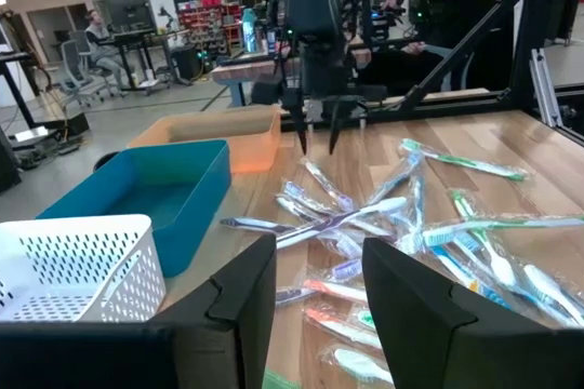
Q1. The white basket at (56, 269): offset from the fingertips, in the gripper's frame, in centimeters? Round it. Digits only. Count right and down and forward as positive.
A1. -26, 15, 23

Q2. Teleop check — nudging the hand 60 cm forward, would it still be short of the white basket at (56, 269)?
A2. No

